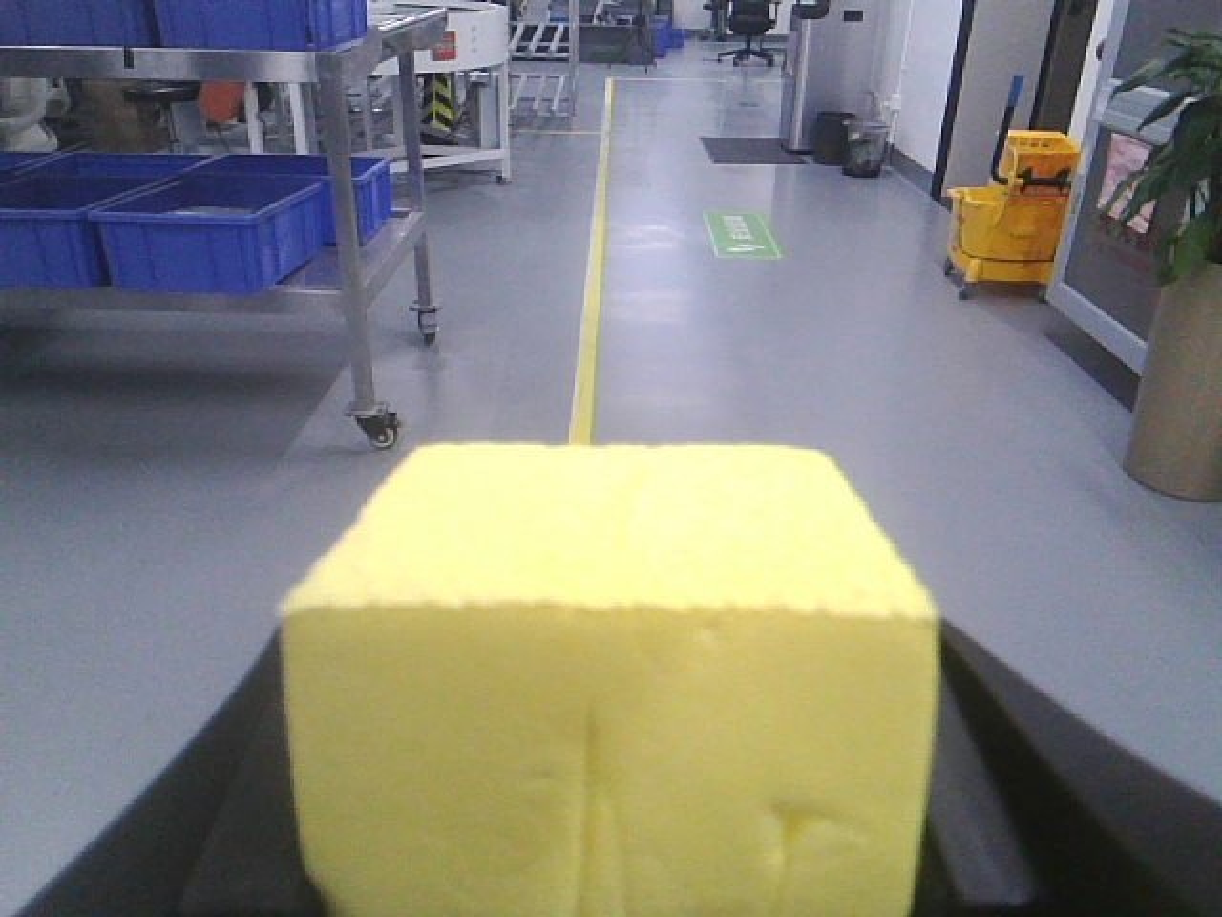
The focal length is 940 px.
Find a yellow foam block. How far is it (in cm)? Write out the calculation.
Position in the image: (611, 669)
Edge pixels: (287, 681), (934, 681)
Size in pixels = 934 − 287 = 647 px
Physical size ≈ 5.3 cm
Depth = focal length × physical size / size in pixels = 940 × 5.3 / 647 = 7.7 cm
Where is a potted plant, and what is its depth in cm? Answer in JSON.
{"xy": [1184, 325], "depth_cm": 190.9}
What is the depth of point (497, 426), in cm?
229.9
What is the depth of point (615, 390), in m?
2.502
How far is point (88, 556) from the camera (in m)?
1.786
